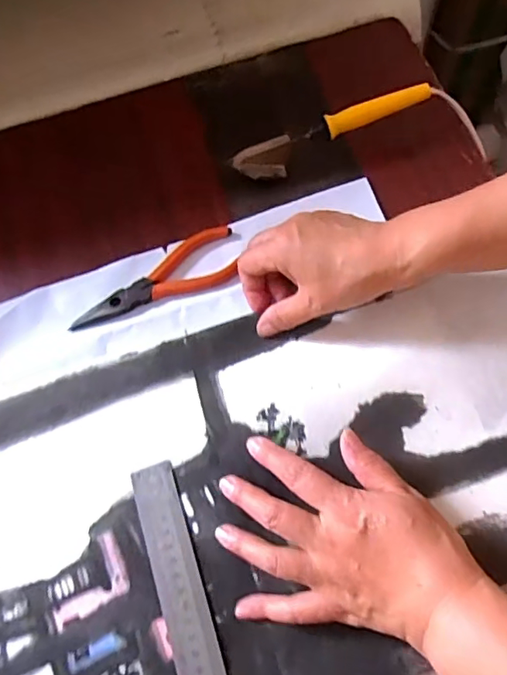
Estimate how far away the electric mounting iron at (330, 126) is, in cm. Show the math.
Edge pixels: (237, 171), (432, 89)
True size parallel to the image plane ≈ 18.5 cm
Size in the image = √((432 - 237)² + (171 - 89)²) = 212 px
Focal length ≈ 530 px
Distance from the camera = focal length × true size / size in the image = 530 × 18.5 / 212 = 46.2 cm
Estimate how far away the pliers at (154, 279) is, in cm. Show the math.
Edge pixels: (69, 326), (237, 259)
True size parallel to the image plane ≈ 14.9 cm
Size in the image = √((237 - 69)² + (326 - 259)²) = 181 px
Distance from the camera = focal length × true size / size in the image = 530 × 14.9 / 181 = 43.6 cm
